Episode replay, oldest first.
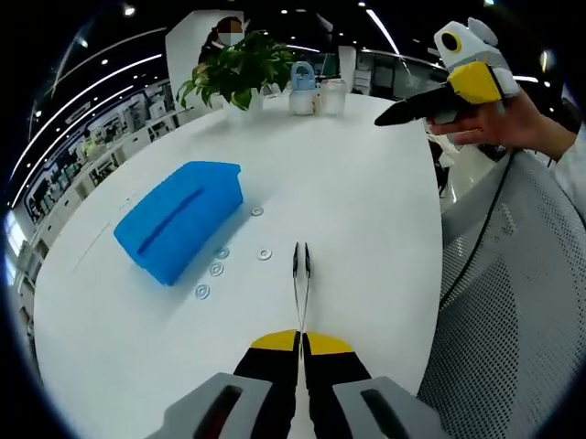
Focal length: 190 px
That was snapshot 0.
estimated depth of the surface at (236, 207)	9.7 inches
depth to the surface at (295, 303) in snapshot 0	6.4 inches
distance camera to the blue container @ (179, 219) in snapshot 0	6.5 inches
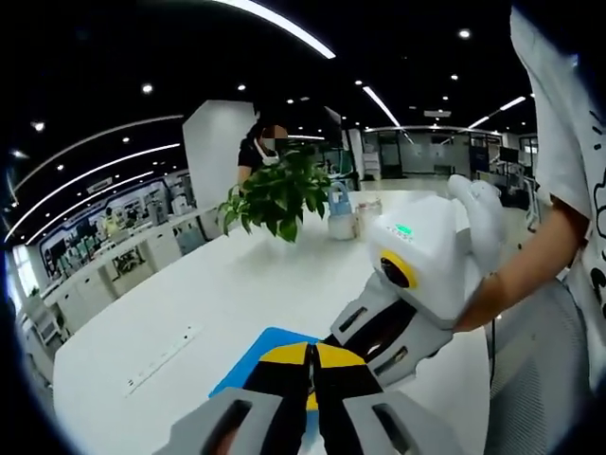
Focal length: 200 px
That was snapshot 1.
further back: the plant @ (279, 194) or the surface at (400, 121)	the surface at (400, 121)
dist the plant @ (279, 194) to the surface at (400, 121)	231.2 inches
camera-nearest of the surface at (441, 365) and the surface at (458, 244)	the surface at (458, 244)
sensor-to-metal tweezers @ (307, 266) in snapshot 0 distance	7.1 inches
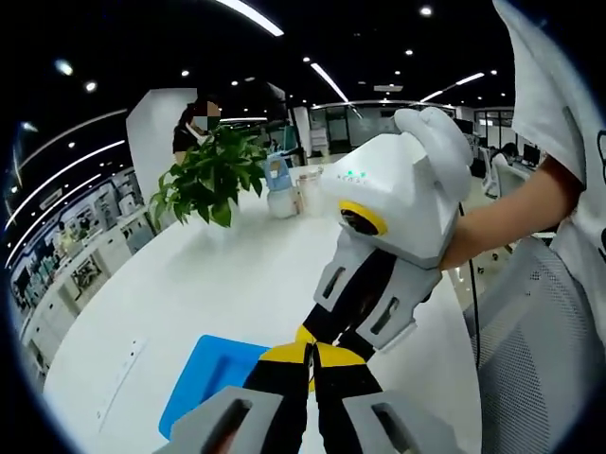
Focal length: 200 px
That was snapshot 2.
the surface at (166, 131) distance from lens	73.4 inches
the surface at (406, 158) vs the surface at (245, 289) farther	the surface at (245, 289)
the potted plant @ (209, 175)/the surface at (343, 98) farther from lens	the surface at (343, 98)
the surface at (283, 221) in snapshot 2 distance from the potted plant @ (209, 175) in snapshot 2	11.2 inches
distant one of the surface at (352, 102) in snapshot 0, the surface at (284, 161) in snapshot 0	the surface at (352, 102) in snapshot 0
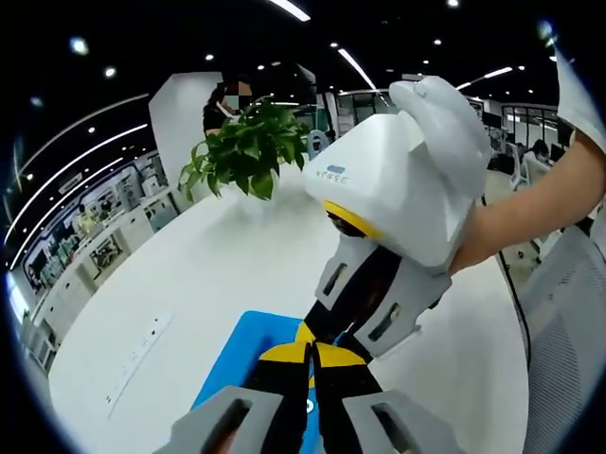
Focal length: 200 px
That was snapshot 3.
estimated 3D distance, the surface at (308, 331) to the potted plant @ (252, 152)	15.2 inches
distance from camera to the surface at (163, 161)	91.4 inches
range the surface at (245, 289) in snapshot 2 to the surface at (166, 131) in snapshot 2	115.1 inches
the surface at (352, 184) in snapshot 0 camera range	11.0 inches
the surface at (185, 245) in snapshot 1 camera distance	117.7 inches
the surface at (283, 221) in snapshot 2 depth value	25.1 inches
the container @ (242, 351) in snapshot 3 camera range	7.9 inches
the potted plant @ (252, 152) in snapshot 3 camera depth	15.3 inches
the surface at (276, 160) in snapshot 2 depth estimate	23.6 inches
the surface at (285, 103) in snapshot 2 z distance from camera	69.0 inches
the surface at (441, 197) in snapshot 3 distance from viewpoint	2.5 inches
